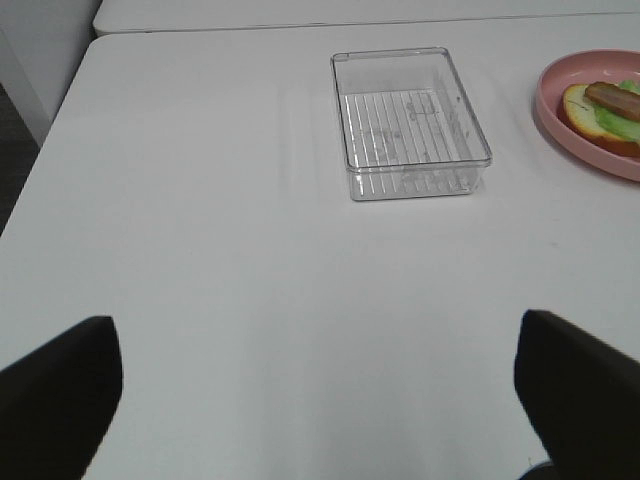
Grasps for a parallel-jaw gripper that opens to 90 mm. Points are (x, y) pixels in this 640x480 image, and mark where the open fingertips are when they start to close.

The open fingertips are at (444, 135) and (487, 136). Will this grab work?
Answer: Yes

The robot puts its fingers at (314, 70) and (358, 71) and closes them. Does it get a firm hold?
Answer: No

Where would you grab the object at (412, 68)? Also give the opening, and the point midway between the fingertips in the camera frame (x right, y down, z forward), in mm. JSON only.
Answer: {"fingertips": [[433, 114], [480, 115]], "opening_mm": 49, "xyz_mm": [149, -110, 530]}

